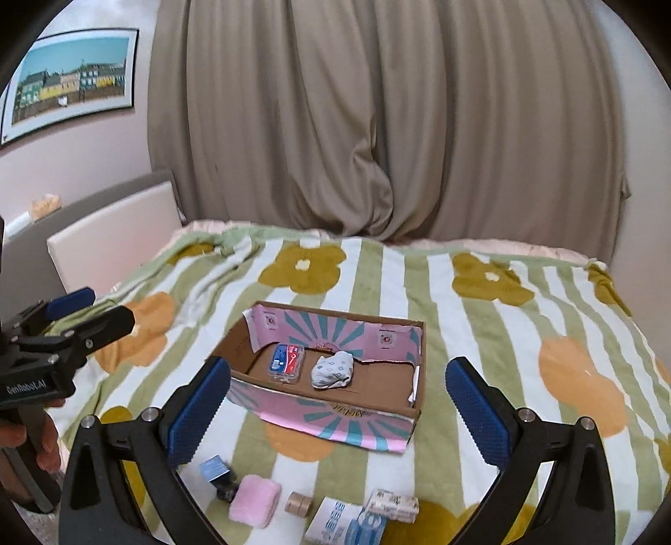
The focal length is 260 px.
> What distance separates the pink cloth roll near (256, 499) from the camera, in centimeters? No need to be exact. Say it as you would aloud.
twenty-three centimetres
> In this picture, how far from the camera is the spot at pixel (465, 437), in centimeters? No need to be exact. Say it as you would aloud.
thirty centimetres
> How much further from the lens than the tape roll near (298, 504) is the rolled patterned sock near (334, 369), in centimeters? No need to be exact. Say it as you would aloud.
sixteen centimetres
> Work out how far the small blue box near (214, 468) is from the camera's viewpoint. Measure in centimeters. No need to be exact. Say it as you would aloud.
twenty-six centimetres
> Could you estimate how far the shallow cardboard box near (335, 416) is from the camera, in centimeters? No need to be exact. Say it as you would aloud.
thirty centimetres
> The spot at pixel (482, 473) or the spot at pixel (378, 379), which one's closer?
the spot at pixel (482, 473)
